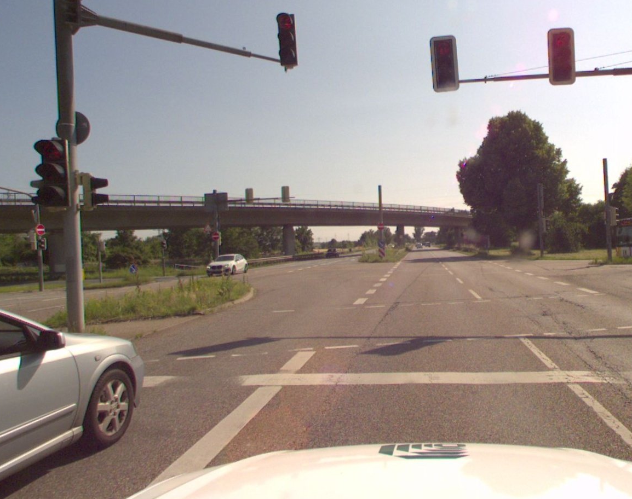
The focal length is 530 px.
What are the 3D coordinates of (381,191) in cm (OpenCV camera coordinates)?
(578, -484, 4475)

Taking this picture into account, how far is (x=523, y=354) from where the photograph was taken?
6747 mm

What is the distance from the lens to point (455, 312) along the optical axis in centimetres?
1130

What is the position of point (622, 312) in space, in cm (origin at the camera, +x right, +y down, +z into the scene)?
(639, 130, 1008)

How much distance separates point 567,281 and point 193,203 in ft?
165

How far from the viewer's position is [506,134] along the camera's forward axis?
50621 mm

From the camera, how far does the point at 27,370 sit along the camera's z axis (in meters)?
3.82

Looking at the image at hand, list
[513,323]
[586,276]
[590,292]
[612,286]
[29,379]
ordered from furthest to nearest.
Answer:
[586,276] → [612,286] → [590,292] → [513,323] → [29,379]

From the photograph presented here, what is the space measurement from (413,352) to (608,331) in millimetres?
3490

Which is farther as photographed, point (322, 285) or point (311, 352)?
point (322, 285)

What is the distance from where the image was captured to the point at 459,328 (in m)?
9.23

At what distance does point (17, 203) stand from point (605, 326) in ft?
176

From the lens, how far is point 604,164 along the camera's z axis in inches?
1170

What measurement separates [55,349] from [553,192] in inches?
2023

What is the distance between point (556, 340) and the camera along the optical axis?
301 inches

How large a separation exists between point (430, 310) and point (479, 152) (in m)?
47.9

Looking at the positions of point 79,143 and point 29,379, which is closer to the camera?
point 29,379

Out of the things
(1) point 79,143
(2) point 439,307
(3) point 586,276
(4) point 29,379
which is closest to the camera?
(4) point 29,379

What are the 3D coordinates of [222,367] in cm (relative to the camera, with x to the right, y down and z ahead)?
(-112, 149, 715)

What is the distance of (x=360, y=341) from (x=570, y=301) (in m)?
6.90

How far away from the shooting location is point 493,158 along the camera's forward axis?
1976 inches

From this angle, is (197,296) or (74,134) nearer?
(74,134)

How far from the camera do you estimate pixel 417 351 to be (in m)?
7.36
